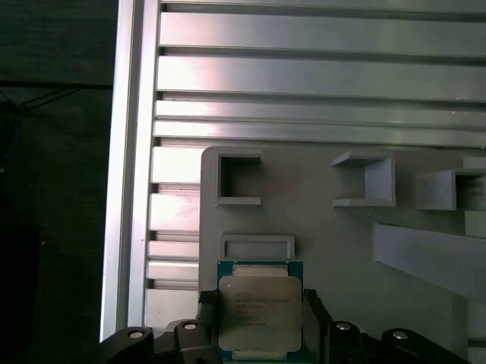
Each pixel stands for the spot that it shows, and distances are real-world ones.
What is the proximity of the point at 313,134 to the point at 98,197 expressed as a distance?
1024 mm

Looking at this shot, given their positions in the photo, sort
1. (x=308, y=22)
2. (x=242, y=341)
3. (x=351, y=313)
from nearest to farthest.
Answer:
(x=242, y=341)
(x=351, y=313)
(x=308, y=22)

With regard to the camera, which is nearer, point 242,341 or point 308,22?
point 242,341

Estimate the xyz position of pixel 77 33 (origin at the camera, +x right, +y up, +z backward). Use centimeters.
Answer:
(-63.1, 58.5, -114.4)

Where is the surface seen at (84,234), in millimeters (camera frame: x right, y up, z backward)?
(-567, -177, -1083)

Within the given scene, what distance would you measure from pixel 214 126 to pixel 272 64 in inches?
2.90

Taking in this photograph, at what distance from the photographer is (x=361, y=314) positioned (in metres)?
0.24

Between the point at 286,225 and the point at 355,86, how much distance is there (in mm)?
133

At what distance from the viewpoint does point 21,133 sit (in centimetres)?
111.1

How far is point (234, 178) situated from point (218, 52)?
11.4cm

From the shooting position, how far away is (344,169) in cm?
24.8

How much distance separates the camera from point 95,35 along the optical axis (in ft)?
3.75

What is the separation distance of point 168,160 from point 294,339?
6.63 inches

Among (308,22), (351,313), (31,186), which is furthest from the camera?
(31,186)

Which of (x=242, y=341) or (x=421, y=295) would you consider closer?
(x=242, y=341)

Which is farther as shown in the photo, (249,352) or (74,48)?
(74,48)

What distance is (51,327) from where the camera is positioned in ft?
3.48

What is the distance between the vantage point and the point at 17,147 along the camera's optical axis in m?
1.11

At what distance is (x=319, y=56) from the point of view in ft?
0.87

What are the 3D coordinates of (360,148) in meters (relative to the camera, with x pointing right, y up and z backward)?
(0.101, 0.031, -0.256)

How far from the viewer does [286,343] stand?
15.1 cm

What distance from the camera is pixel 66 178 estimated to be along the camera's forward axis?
1100mm

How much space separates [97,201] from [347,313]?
1048mm
